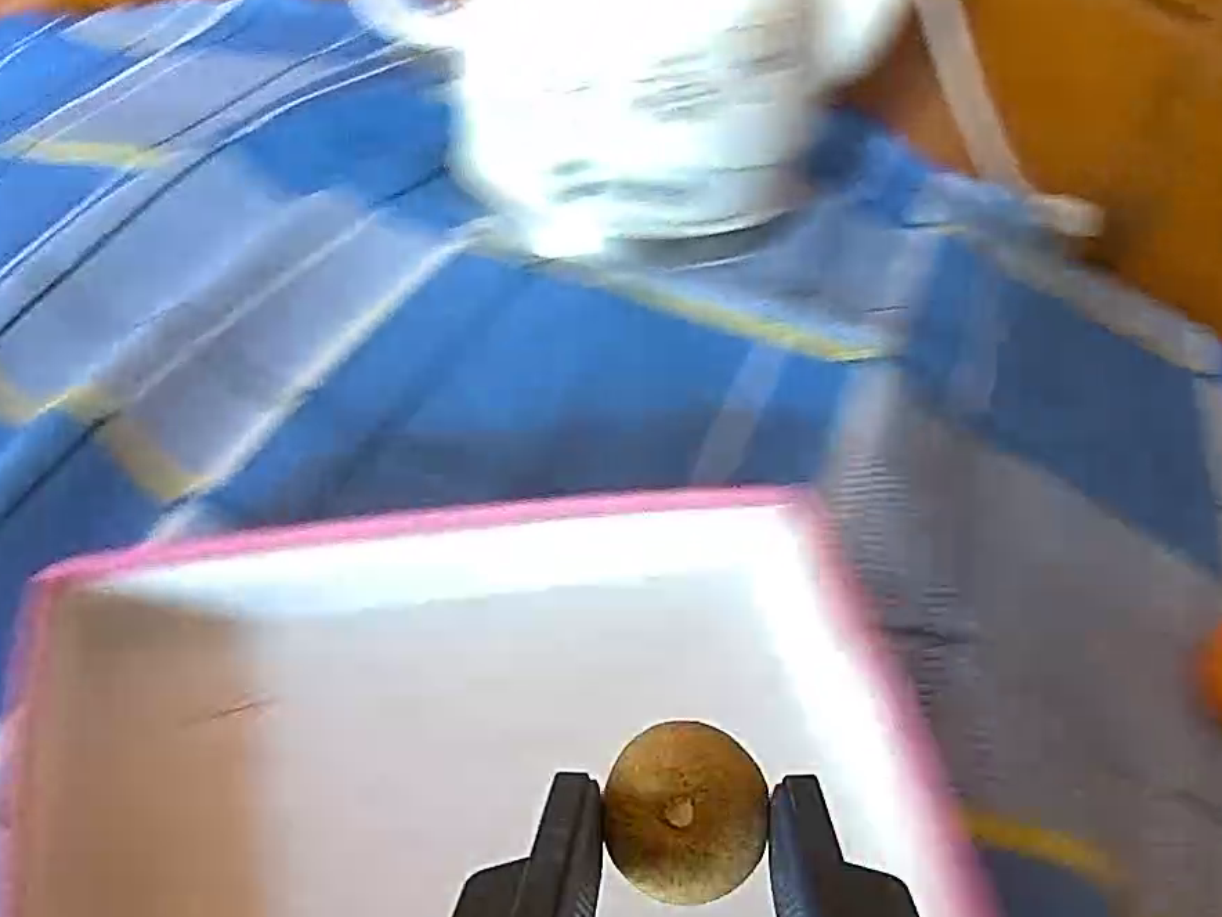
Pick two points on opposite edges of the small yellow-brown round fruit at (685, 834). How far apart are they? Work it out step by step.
Real size: about 2.6 cm
Edge pixels: (685, 721), (685, 903)
Size in pixels = 903 - 721 = 182 px
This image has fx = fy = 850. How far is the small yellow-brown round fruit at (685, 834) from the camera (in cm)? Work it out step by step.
Distance = focal length * real size / size in pixels = 850 * 2.6 / 182 = 12.1 cm
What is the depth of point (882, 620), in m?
0.22
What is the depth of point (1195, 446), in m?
0.33
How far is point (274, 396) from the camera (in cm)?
24.6
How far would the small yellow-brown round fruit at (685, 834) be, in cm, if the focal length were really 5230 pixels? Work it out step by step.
Distance = focal length * real size / size in pixels = 5230 * 2.6 / 182 = 74.7 cm
